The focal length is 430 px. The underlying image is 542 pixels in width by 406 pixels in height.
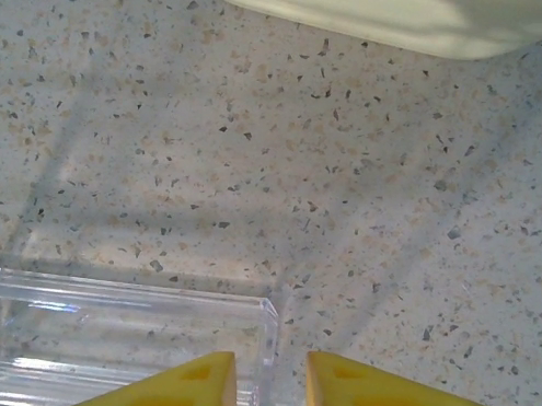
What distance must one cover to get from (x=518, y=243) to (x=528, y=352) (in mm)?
40

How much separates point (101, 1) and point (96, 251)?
8.3 cm

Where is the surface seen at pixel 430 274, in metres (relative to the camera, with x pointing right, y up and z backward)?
(0.055, -0.025, -0.147)

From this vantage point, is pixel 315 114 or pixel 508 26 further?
pixel 315 114

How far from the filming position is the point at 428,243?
0.15 m

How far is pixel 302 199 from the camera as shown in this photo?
0.14 metres

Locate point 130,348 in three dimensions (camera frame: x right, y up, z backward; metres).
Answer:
(-0.051, -0.053, -0.153)

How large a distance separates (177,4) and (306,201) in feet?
0.25

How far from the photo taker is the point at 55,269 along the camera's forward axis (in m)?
0.15

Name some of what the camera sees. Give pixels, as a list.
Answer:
- clear plastic box (120, 324)

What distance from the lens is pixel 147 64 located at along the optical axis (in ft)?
0.46

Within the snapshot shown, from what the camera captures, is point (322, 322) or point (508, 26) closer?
point (508, 26)

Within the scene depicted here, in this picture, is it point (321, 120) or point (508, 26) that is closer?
point (508, 26)

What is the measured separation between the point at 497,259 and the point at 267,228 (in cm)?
7.9

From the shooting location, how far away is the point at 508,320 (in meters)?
0.15

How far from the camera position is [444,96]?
0.459ft

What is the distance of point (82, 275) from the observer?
0.494 feet

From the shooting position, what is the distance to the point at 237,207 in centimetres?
14.6
